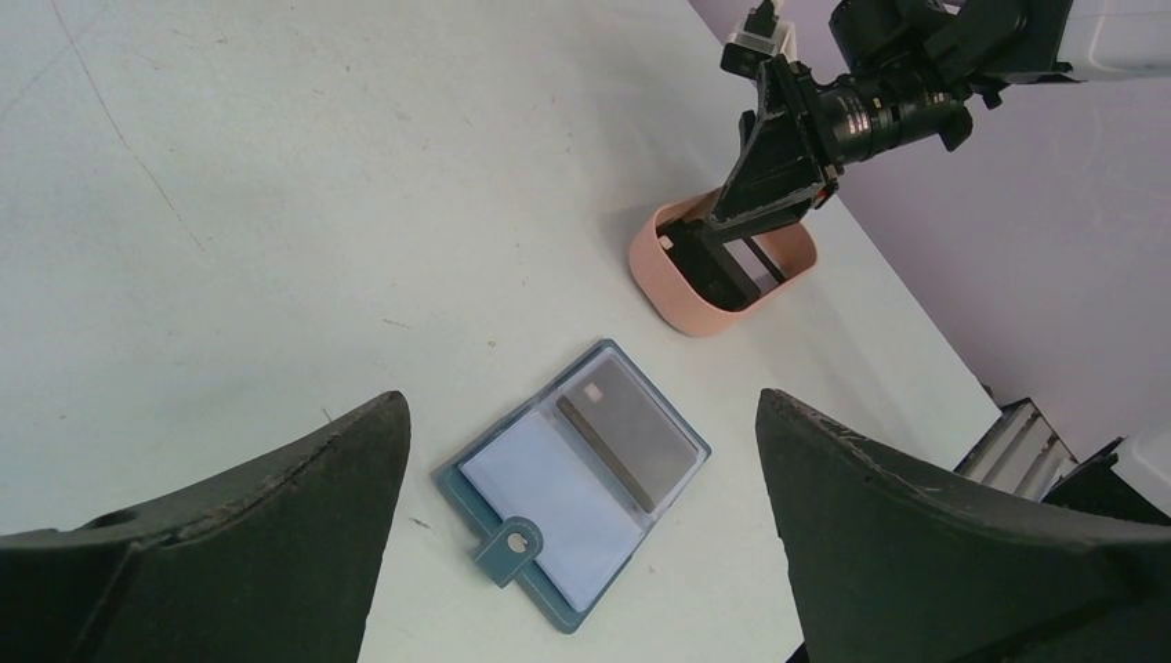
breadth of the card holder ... 10.2cm
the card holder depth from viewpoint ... 32.8cm
